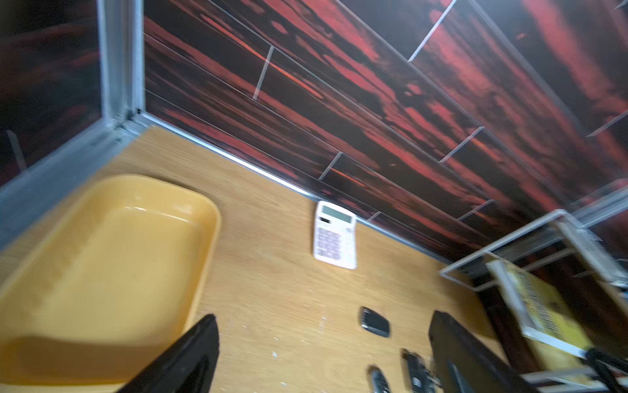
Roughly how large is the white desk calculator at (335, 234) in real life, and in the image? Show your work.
Actual size ≈ 15.4 cm
Endpoints: (335, 204), (335, 264)
Apparent size = 264 - 204 = 60 px
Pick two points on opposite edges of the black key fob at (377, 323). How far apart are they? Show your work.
Actual size ≈ 7.5 cm
Endpoints: (360, 315), (390, 330)
Apparent size = √((390 - 360)² + (330 - 315)²) = 34 px
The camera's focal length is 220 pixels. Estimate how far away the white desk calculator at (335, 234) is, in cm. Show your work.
Depth = focal length · actual size / apparent size = 220 · 15.4 / 60 = 56.5 cm
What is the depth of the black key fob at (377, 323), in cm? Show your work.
Depth = focal length · actual size / apparent size = 220 · 7.5 / 34 = 48.5 cm
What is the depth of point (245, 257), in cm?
42.1
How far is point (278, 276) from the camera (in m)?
0.435
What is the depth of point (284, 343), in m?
0.372
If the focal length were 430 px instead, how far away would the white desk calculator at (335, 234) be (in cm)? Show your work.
Depth = focal length · actual size / apparent size = 430 · 15.4 / 60 = 110.4 cm
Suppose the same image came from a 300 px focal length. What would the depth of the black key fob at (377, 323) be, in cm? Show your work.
Depth = focal length · actual size / apparent size = 300 · 7.5 / 34 = 66.2 cm
